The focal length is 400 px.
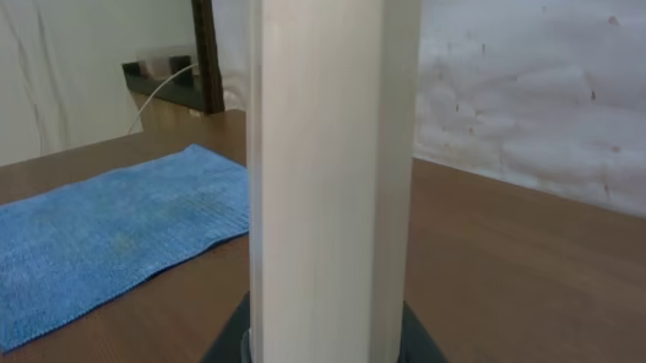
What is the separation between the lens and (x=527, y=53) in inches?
17.02

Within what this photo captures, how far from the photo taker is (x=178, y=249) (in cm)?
39.4

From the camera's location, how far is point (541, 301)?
0.303 meters

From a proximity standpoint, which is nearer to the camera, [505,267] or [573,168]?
[505,267]

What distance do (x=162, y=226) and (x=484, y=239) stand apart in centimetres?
33.3

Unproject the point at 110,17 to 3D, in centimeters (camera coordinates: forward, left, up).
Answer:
(142.3, 77.0, 59.4)

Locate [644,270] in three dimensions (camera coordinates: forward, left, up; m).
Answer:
(0.326, -0.259, -0.072)

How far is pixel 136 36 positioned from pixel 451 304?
61.76 inches

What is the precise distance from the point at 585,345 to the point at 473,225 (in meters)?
0.155

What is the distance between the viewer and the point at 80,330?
30.5 centimetres

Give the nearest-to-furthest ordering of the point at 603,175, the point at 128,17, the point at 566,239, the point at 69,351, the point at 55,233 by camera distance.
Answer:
the point at 69,351
the point at 566,239
the point at 603,175
the point at 55,233
the point at 128,17

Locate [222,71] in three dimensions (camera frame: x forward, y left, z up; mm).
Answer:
(937, 237, 259)

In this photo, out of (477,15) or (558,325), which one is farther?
(477,15)

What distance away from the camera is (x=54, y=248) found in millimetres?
411

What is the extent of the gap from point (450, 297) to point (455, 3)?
0.351 metres

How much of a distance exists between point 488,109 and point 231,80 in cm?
61.8

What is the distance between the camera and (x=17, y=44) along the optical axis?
1287mm

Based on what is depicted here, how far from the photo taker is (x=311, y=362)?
5.8 cm

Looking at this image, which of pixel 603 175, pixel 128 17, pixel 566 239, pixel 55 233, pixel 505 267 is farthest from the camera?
pixel 128 17

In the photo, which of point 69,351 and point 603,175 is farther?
point 603,175

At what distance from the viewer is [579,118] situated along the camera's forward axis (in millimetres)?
413

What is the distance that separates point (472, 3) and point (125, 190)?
495 mm

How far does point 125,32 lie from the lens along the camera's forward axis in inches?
57.64
